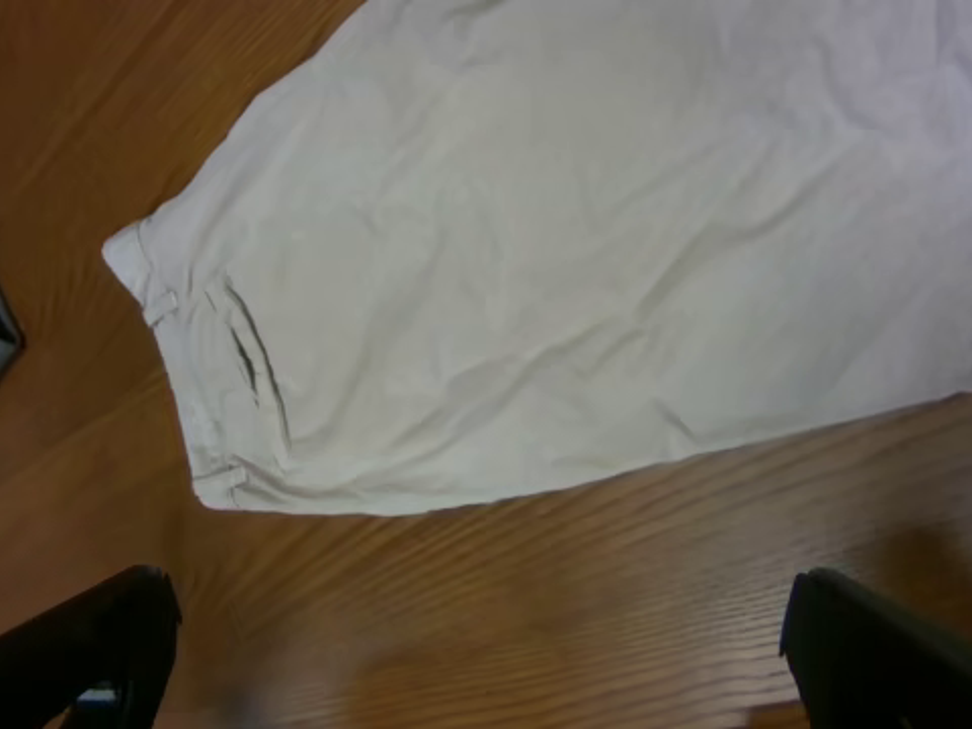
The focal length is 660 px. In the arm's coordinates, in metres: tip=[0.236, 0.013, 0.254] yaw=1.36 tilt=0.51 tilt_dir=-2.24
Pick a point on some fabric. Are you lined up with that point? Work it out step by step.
Fabric: pixel (592, 239)
Where the gripper would land: (720, 333)
Offset right in the image ≈ -0.069 m
Offset up in the image ≈ 0.044 m
Image right, in the arm's axes = (cos(yaw), sin(yaw)) = (cos(1.36), sin(1.36)) = (0.209, 0.978)
Image up, in the arm's axes = (-sin(yaw), cos(yaw)) = (-0.978, 0.209)
Move = offset right × image right + offset up × image up = -0.069 × (0.209, 0.978) + 0.044 × (-0.978, 0.209) = (-0.057, -0.058) m
New position = tip + move = (0.236, 0.013) + (-0.057, -0.058) = (0.179, -0.045) m
Length of the move = √((-0.057)² + (-0.058)²) = 0.081 m
Lined up (within 0.02 m)? 0.081 ≥ 0.02, so no
